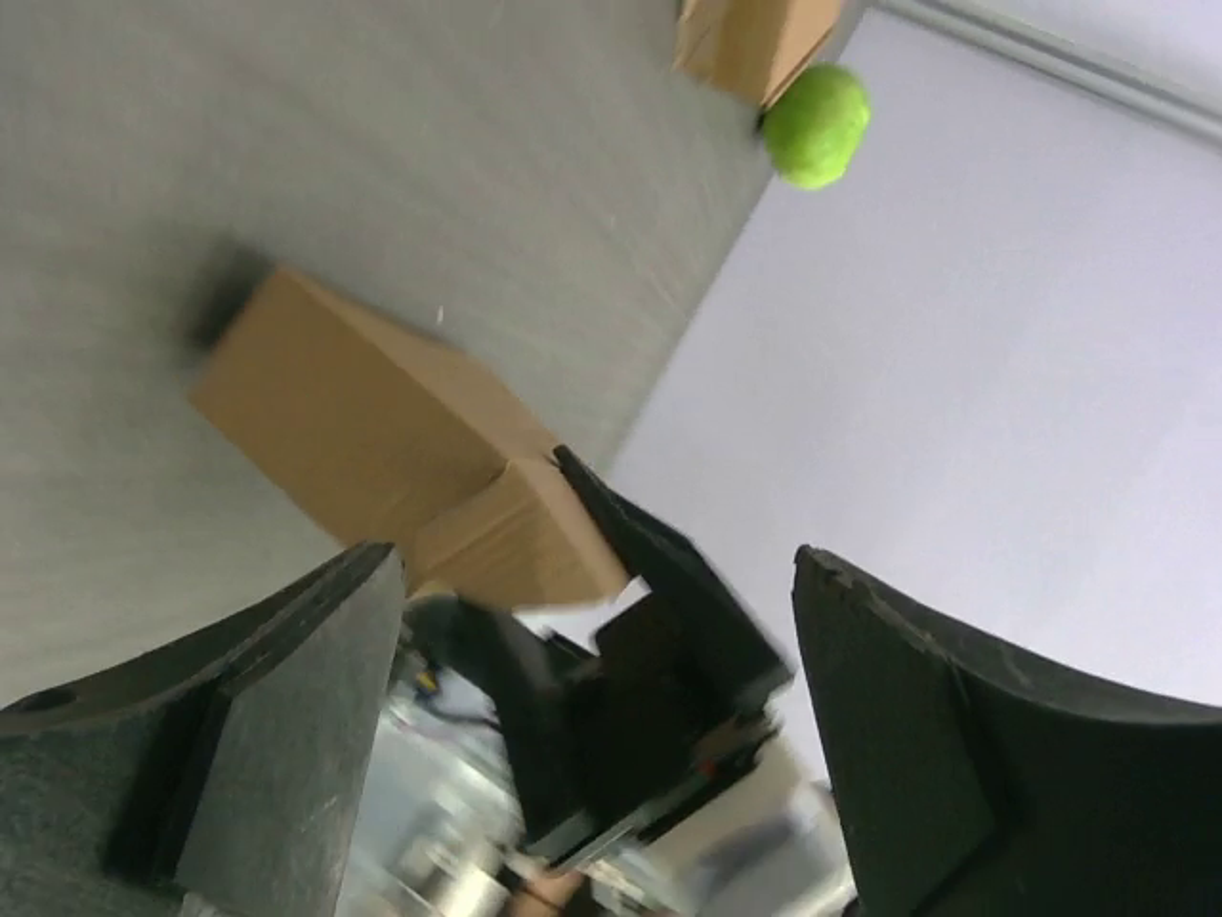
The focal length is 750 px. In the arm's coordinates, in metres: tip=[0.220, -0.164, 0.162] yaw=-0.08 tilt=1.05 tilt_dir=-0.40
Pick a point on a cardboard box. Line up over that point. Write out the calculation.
Cardboard box: pixel (388, 434)
Spot straight below the gripper: (63, 244)
Offset right in the picture ~ 0.013 m
Offset up in the picture ~ -0.051 m
Picture right, in the arm's axes = (cos(yaw), sin(yaw)) = (cos(-0.08), sin(-0.08)) = (0.997, -0.080)
Picture up, in the arm's axes = (-sin(yaw), cos(yaw)) = (0.080, 0.997)
Move = offset right * picture right + offset up * picture up = 0.013 * (0.997, -0.080) + (-0.051) * (0.080, 0.997) = (0.009, -0.052) m
Goal = tip + move = (0.220, -0.164) + (0.009, -0.052) = (0.229, -0.216) m
Distance to move = sqrt(0.009**2 + (-0.052)**2) = 0.053 m
Lined up to begin with (within 0.02 m)? 0.053 >= 0.02, so no
